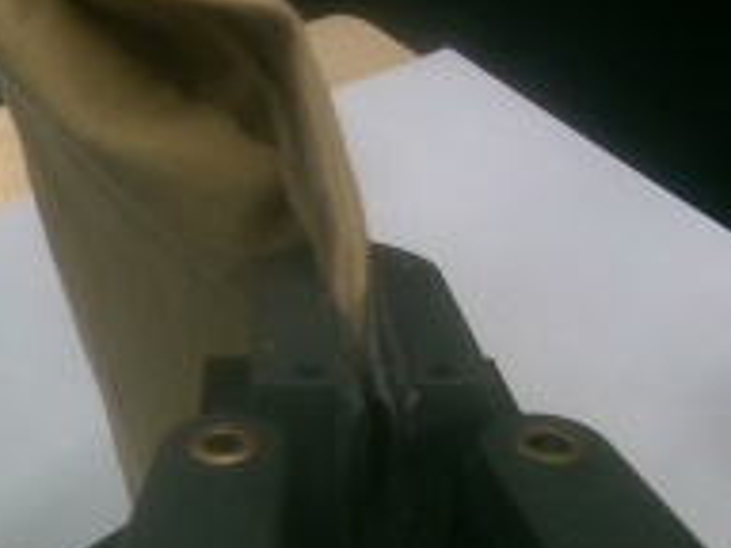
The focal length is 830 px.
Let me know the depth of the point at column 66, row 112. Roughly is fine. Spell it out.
ten centimetres
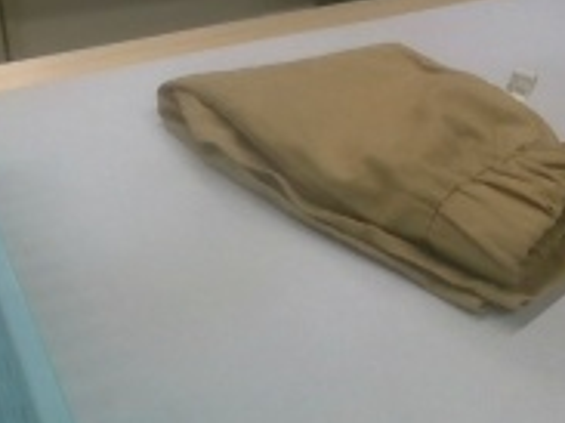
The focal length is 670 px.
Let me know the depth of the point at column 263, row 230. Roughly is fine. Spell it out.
thirty-one centimetres
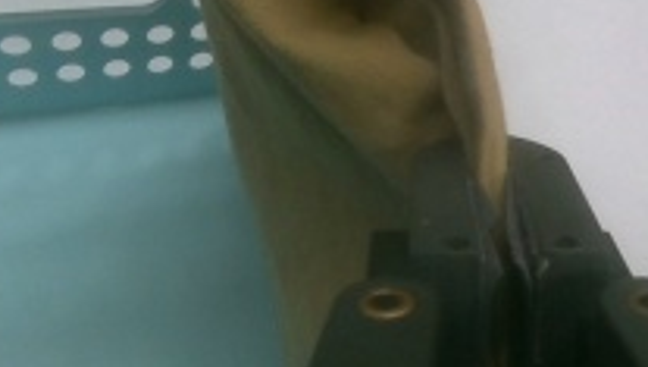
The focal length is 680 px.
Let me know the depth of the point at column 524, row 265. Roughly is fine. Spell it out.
eight centimetres
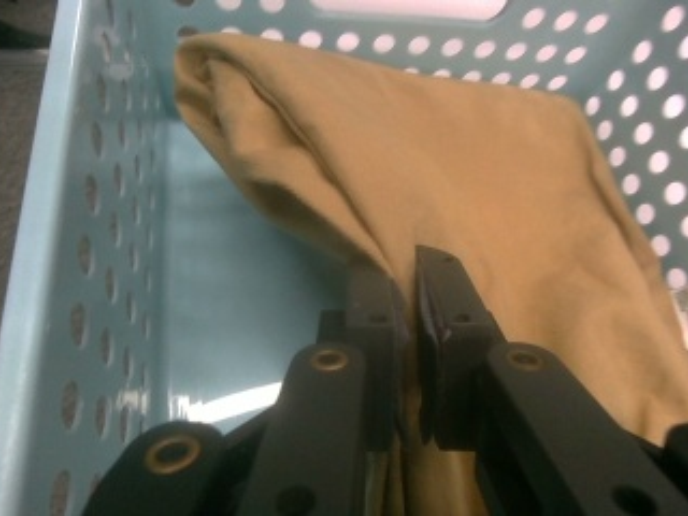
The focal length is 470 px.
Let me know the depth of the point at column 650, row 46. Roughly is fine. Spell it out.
nineteen centimetres
